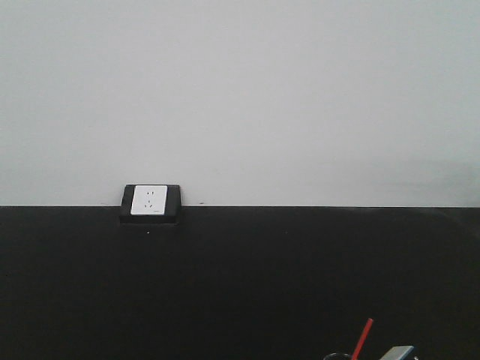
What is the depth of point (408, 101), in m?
0.931
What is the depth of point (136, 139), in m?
0.962
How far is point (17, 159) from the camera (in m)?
0.978
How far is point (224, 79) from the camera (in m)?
0.901
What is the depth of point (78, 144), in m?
0.974
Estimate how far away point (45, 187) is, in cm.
102.4
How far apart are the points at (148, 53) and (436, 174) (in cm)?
81.7
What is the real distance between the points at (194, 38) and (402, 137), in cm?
58.5
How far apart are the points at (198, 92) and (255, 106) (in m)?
0.146
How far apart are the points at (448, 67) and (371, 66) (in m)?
0.183
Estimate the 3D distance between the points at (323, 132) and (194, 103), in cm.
33.8
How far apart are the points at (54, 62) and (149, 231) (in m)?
0.467
